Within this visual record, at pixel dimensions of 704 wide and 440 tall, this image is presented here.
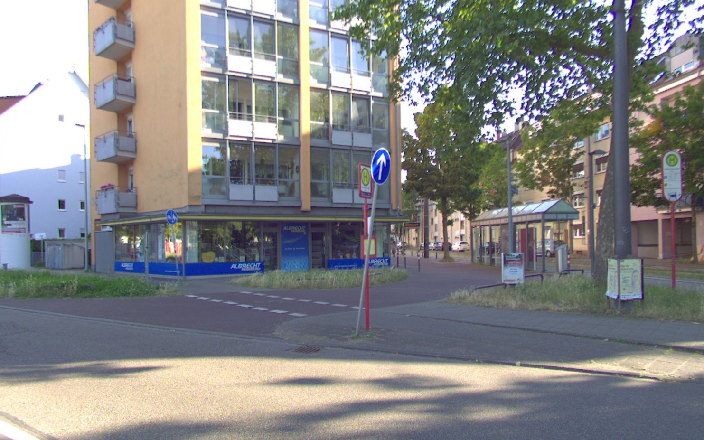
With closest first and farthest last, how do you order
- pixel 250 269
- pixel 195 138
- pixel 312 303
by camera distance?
pixel 312 303 < pixel 195 138 < pixel 250 269

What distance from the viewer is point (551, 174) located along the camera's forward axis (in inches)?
1998

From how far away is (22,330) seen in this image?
8.88m

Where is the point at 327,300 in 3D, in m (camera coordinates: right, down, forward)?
(-0.71, 2.25, 13.60)

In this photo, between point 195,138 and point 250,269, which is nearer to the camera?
point 195,138

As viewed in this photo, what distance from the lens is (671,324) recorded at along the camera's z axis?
9.32 m

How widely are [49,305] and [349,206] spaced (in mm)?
13762

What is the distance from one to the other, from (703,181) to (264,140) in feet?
80.6

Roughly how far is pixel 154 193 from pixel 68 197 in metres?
28.9

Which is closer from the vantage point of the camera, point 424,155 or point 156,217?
point 156,217

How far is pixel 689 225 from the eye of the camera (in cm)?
4070

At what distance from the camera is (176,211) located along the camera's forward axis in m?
20.9

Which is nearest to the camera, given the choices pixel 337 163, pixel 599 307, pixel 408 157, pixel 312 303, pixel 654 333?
pixel 654 333

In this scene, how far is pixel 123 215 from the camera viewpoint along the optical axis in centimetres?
2299

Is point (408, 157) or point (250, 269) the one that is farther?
point (408, 157)

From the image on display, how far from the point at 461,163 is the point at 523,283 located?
18263 mm

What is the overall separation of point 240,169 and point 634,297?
2052cm

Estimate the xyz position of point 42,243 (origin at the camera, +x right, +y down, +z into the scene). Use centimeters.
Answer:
(-2547, 184, 3714)

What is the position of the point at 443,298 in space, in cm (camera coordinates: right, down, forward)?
(260, 220, 1376)

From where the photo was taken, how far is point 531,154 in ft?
141

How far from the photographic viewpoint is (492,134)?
16.3 m

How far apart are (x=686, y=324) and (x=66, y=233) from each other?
4868 cm

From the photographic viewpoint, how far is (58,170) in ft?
144
